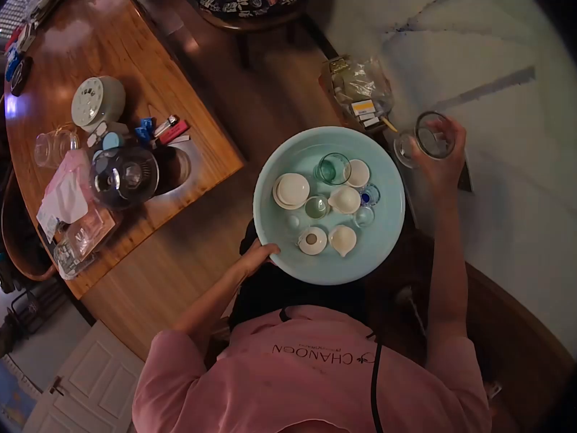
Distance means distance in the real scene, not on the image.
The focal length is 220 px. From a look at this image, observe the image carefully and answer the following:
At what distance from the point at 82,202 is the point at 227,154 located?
0.33m

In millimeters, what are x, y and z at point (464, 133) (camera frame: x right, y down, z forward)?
(268, -122, 237)

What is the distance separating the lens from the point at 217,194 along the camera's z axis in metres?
1.23

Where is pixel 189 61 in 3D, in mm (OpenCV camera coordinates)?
(-581, -948, 1008)

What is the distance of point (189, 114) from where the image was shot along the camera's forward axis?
38.8 centimetres

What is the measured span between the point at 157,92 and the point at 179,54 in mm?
1053

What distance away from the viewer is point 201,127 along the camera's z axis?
0.40m

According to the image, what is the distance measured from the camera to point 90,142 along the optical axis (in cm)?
30.3

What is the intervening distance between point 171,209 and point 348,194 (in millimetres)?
488

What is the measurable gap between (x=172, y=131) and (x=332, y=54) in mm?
1034

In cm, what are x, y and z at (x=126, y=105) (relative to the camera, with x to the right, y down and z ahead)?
(-37.6, -26.6, 37.1)

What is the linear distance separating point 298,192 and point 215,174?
0.767ft

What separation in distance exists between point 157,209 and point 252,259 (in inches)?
9.73

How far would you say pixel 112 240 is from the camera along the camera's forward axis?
0.43 metres

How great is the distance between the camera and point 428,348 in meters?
0.29

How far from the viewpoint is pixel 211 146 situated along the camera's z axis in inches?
16.19

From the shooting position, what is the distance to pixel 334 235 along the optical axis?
0.60m

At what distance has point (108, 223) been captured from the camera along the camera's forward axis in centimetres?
35.0
